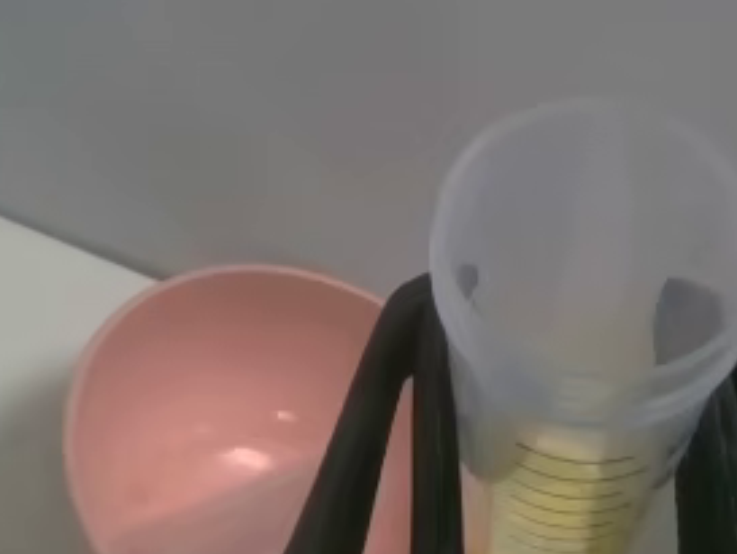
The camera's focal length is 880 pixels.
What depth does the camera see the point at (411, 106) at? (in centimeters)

32.2

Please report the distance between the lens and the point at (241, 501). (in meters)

0.310

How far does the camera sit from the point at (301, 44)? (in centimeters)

31.2

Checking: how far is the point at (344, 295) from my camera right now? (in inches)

12.5

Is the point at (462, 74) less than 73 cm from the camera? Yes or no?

yes

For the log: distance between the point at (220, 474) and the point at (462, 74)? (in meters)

0.164

